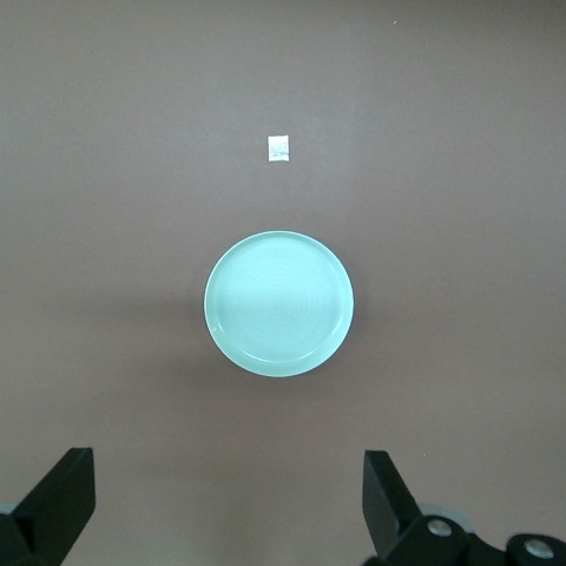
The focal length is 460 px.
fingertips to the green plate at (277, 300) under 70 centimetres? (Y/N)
Y

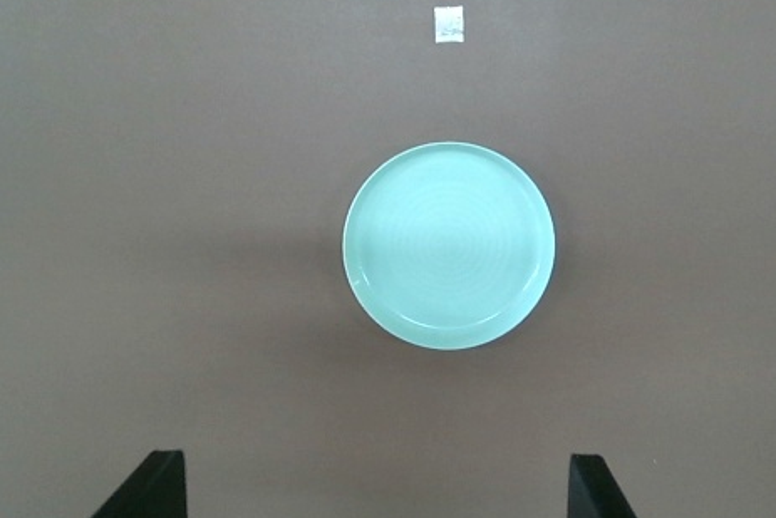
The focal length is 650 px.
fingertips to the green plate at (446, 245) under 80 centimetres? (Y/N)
Y

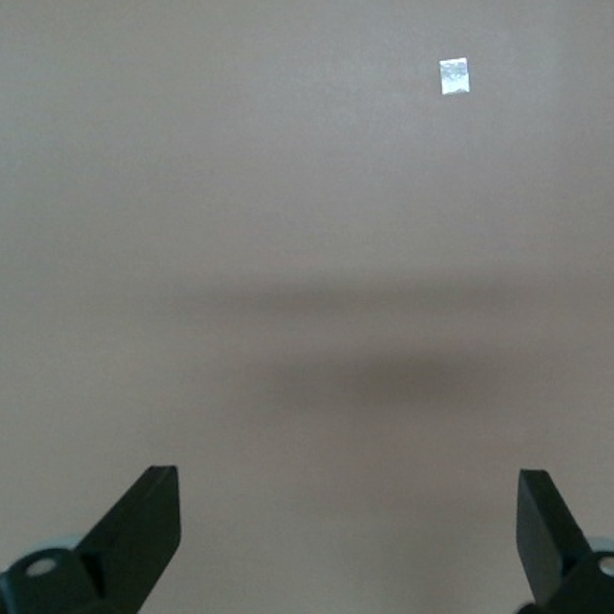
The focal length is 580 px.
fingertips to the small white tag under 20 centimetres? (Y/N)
N

